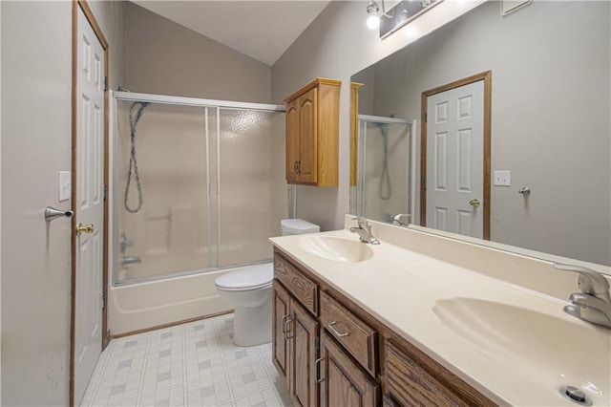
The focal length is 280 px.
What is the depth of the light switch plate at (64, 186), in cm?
119.7
